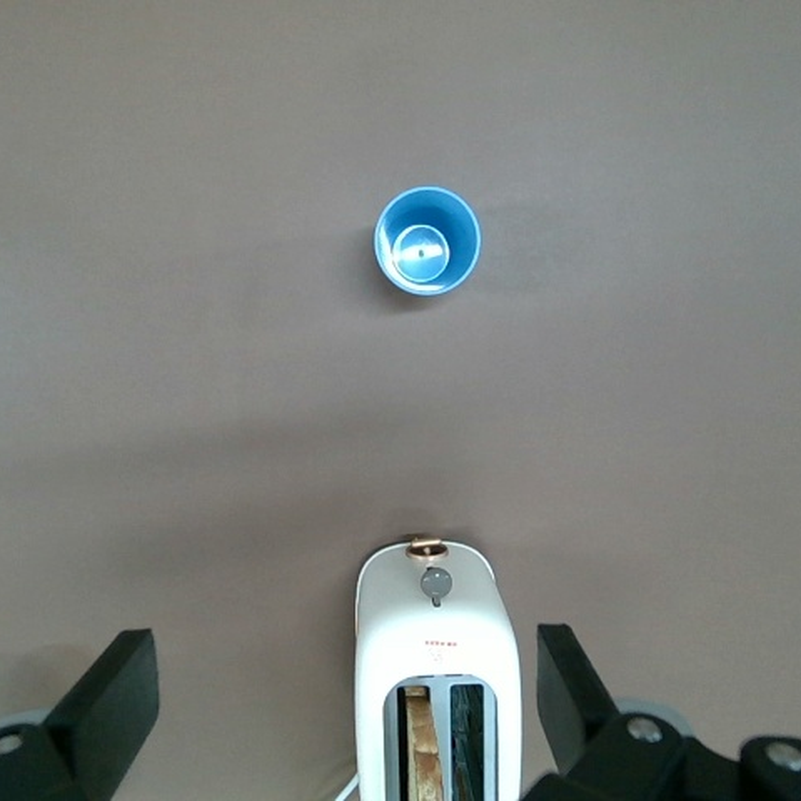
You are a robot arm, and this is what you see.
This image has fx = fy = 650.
Which way is the cream toaster seen at (438,670) from the fingertips, left or right, and how far in mm? No need to be exact. -> right 51 mm
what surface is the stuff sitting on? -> It's a plain, smooth grey-beige surface.
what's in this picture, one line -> A top-down wrist-cam view of a blue cup and a white toaster holding bread, with a black gripper at the lower edges.
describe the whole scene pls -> A blue cup stands upright and looks empty on a plain grey-beige surface. Below it, at the bottom edge of the frame, is a white two-slot toaster with a slice of bread in the left slot. Black gripper fingers show in the lower left and lower right corners.
How far up or down in the gripper frame must the TCP shift to be aligned with the cream toaster seen at (438,670) in mm? No need to be exact. -> down 182 mm
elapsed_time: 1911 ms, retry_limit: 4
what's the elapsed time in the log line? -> The elapsed time is 1911 ms.
